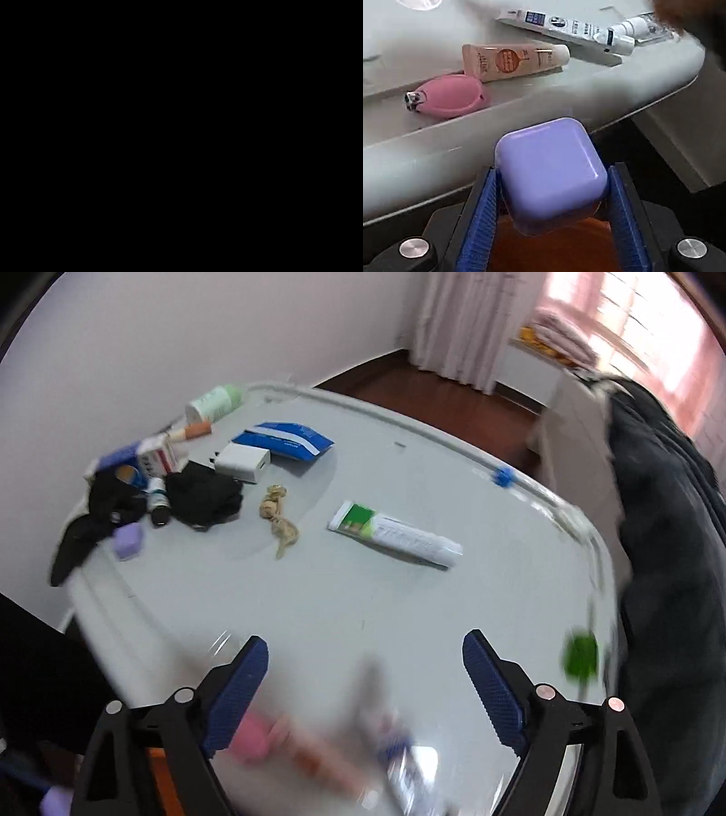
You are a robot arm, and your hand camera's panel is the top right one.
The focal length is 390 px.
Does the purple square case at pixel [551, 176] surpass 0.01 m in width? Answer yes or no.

yes

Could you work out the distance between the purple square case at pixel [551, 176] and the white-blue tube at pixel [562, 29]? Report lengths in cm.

about 20.7 cm

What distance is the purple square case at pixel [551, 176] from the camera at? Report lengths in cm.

about 11.2 cm

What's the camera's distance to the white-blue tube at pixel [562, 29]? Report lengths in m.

about 0.306 m

